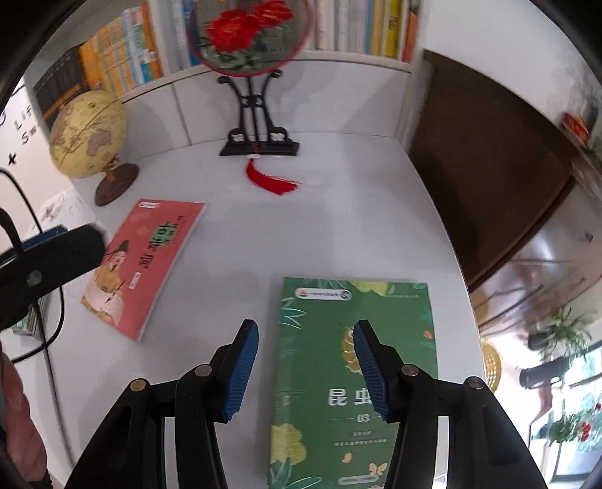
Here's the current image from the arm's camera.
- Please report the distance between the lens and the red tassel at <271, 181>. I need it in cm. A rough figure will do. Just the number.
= 36
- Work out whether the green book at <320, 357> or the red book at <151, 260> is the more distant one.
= red book
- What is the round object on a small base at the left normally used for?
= It is a globe, used for looking at the geography of the Earth.
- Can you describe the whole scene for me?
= A gripper with two blue-padded fingers reaches over a white surface holding a red book, a green book, a small globe and a round floral ornament on a black stand. Behind them is a shelf filled with books. Dark brown furniture and some potted plants are visible to the right.
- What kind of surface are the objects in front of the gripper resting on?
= A smooth white tabletop
